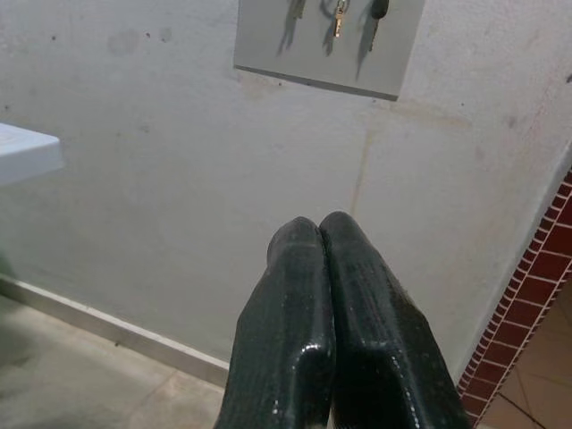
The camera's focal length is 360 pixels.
what is distance of the spot at (x=500, y=189) to the camera
(in centimeters) Digits only.
Answer:
60.6
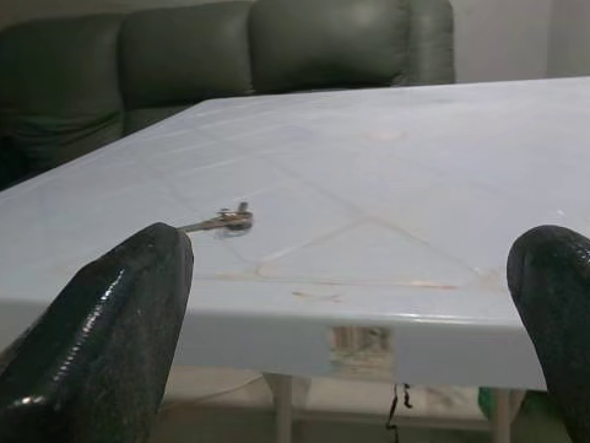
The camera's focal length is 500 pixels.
what is distance of the spot at (x=171, y=338) to the camera
(in centimeters) Digits only.
Answer:
9.0
